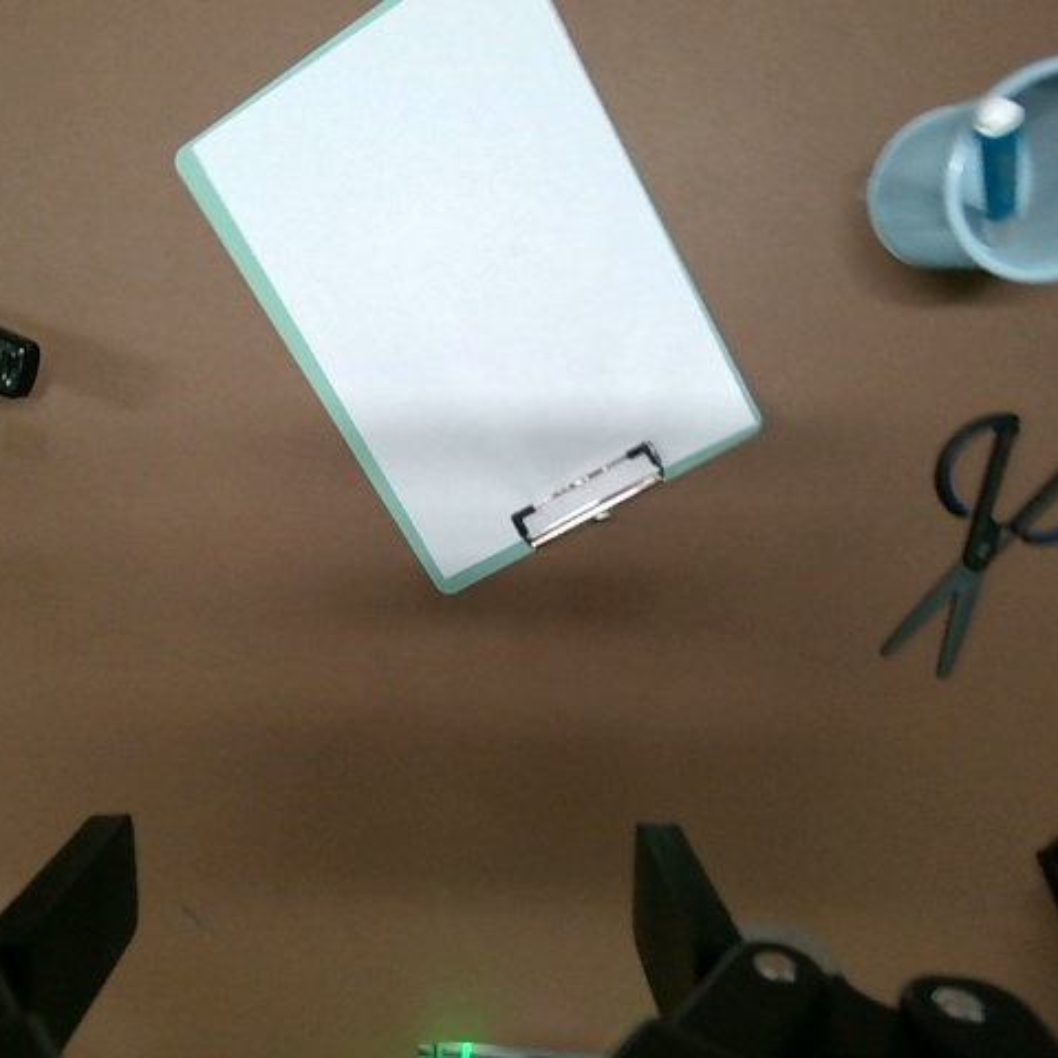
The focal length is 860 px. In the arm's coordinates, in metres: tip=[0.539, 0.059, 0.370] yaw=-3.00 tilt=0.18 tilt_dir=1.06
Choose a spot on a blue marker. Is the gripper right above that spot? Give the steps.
Blue marker: at (997, 157)
Spot straight below the gripper: (490, 474)
Offset right in the image: about 0.224 m
Offset up in the image: about 0.162 m
Image right, in the arm's axes = (cos(yaw), sin(yaw)) = (cos(-3.00), sin(-3.00)) = (-0.990, -0.141)
Image up, in the arm's axes = (-sin(yaw), cos(yaw)) = (0.141, -0.990)
Move = offset right * image right + offset up * image up = 0.224 * (-0.990, -0.141) + 0.162 * (0.141, -0.990) = (-0.199, -0.192) m
Target = tip + move = (0.539, 0.059) + (-0.199, -0.192) = (0.340, -0.133) m
Length of the move = sqrt((-0.199)^2 + (-0.192)^2) = 0.277 m
Lined up (within 0.02 m)? 0.277 >= 0.02, so no
